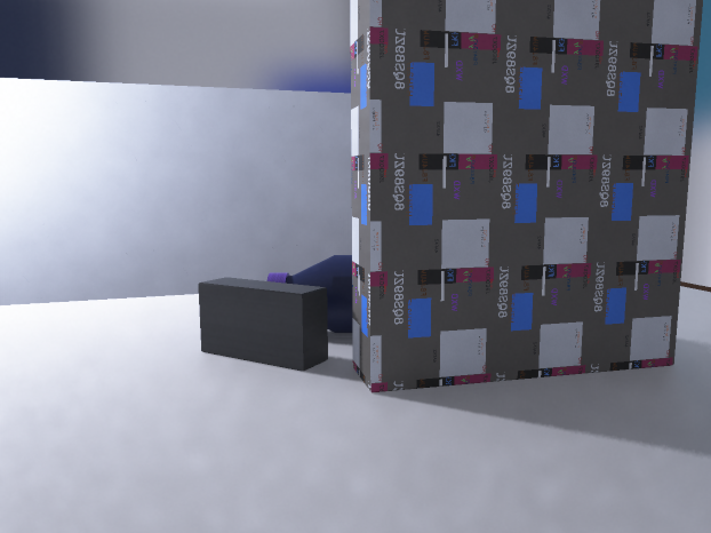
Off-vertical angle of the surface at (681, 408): 90°
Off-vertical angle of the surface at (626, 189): 0°
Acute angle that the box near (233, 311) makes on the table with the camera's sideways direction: 31°
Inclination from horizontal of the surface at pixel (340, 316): 67°
